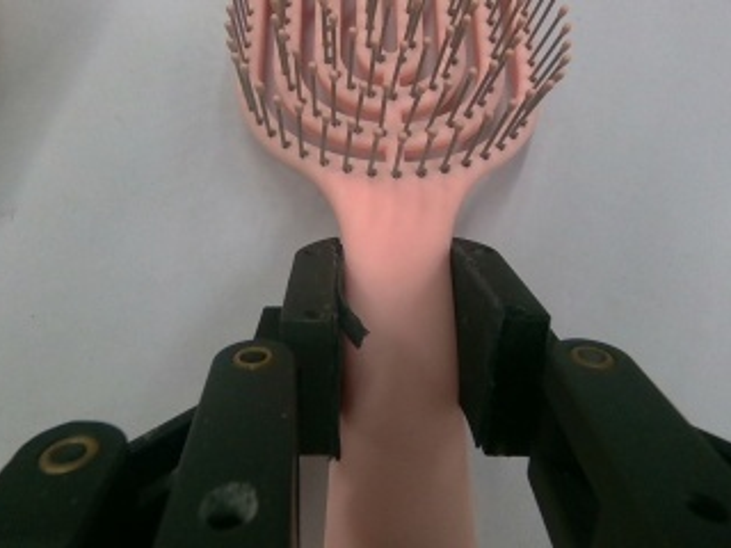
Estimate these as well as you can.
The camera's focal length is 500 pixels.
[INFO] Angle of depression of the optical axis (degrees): 80
